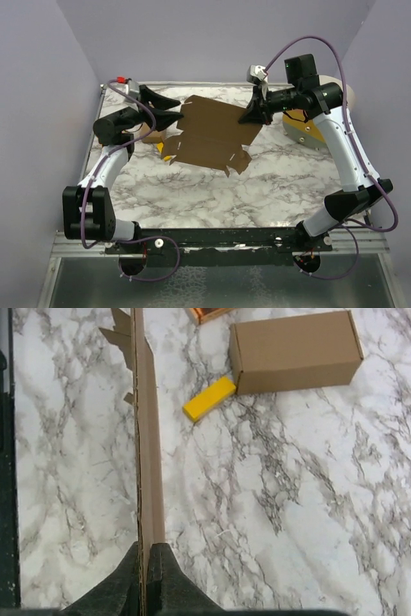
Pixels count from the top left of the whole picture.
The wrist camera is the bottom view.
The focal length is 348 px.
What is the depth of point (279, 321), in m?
0.53
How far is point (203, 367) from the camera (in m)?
0.57
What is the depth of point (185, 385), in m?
0.57
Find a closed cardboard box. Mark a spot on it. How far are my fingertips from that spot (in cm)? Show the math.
Where the fingertips would meet: pixel (150, 548), depth ≈ 14.9 cm
Closed cardboard box: pixel (296, 350), depth ≈ 51.0 cm
Forward = object depth - fingertip depth = 51.0 - 14.9 = 36.1 cm
Right of the fingertips ≈ 20.0 cm
Down from the fingertips ≈ -24.9 cm
Total distance = √(forward² + right² + down²) = √(36.1² + 20.0² + (-24.9)²) = 48.2 cm
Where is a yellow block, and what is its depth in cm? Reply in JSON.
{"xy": [208, 398], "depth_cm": 54.0}
